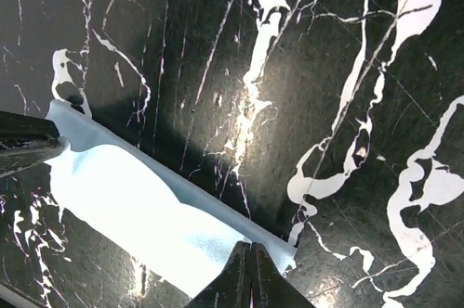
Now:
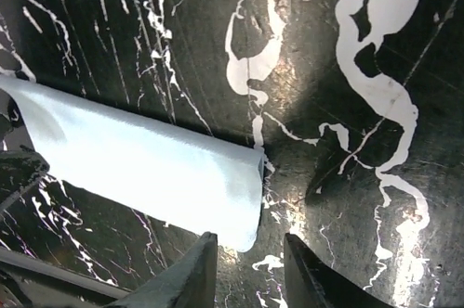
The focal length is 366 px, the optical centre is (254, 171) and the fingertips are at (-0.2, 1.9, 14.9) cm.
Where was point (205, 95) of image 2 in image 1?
[260, 191]
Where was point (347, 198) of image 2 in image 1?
[351, 307]
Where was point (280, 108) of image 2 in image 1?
[323, 223]
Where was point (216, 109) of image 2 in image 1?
[264, 204]
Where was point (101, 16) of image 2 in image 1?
[193, 99]
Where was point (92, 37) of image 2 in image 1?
[173, 110]
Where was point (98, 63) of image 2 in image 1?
[167, 130]
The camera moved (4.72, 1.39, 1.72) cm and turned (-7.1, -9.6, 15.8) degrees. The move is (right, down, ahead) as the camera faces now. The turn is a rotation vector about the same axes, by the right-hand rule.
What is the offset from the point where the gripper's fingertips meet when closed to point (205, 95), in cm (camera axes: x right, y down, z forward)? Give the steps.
Match in image 1: (260, 191)
Lens distortion: small
Without the rotation = (260, 191) rotated by (7.1, 9.6, -15.8) degrees = (320, 135)
Disparity in x = 320 − 205 = 115 px
Pixels from centre = 320 − 254 = 66 px
Depth = (focal length × move right − pixels from centre × move ahead) / disparity = (366 × 4.72 − 66 × 1.72) / 115 = (1727.52 − 113.52) / 115 = 1614 / 115 = 14.0 cm
Right of the camera = (x − centre x) × depth / focal length = (205 − 254) × 14.0 / 366 = -1.9 cm
Down from the camera = (y − centre y) × depth / focal length = (95 − 171) × 14.0 / 366 = -2.9 cm
From the fingertips = (right, down, depth) − fingertips = (-1.9, -2.9, 14.0) − (-0.2, 1.9, 14.9) = (-1.7, -4.8, -0.9) cm
Would closing now pinch that exact spot? no
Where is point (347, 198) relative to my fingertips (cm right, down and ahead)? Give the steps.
Match in image 1: (351, 307)
Lens distortion: small
Without the rotation = (351, 307) rotated by (7.1, 9.6, -15.8) degrees = (444, 225)
Disparity in x = 444 − 347 = 97 px
Pixels from centre = 444 − 254 = 190 px
Depth = (focal length × move right − pixels from centre × move ahead) / disparity = (366 × 4.72 − 190 × 1.72) / 97 = (1727.52 − 326.8) / 97 = 1400.72 / 97 = 14.4 cm
Right of the camera = (x − centre x) × depth / focal length = (347 − 254) × 14.4 / 366 = 3.7 cm
Down from the camera = (y − centre y) × depth / focal length = (198 − 171) × 14.4 / 366 = 1.1 cm
From the fingertips = (right, down, depth) − fingertips = (3.7, 1.1, 14.4) − (-0.2, 1.9, 14.9) = (3.9, -0.8, -0.5) cm
Would closing now pinch that exact spot? maybe
